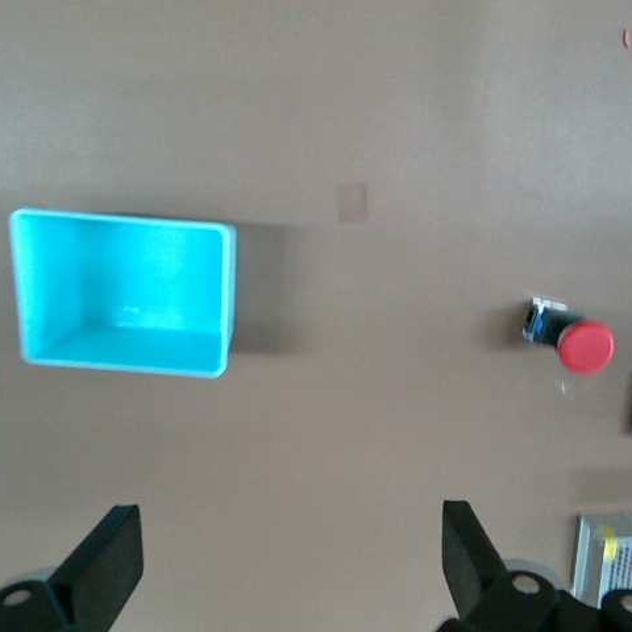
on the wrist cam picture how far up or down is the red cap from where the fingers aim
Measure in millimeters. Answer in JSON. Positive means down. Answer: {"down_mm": -30}
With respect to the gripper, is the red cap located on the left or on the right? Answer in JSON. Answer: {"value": "right"}
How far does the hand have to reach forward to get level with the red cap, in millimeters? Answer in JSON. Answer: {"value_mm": 196}
